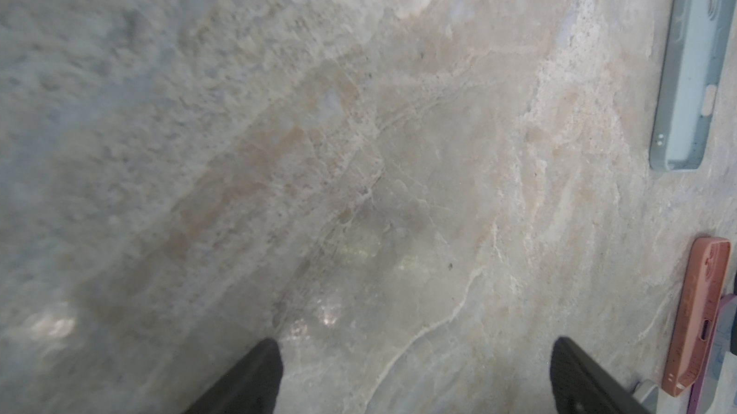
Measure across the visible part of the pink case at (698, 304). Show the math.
Real size ≈ 15.4 cm
Edge pixels: (679, 393), (713, 237)
Size in pixels = √((713 - 679)² + (393 - 237)²) = 160 px
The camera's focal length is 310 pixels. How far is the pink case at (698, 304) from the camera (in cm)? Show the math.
Distance = focal length × real size / size in pixels = 310 × 15.4 / 160 = 29.8 cm
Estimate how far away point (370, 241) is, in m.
0.11
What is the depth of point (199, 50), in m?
0.08
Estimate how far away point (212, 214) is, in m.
0.08
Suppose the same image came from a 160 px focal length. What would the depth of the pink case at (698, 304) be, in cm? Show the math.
Distance = focal length × real size / size in pixels = 160 × 15.4 / 160 = 15.4 cm
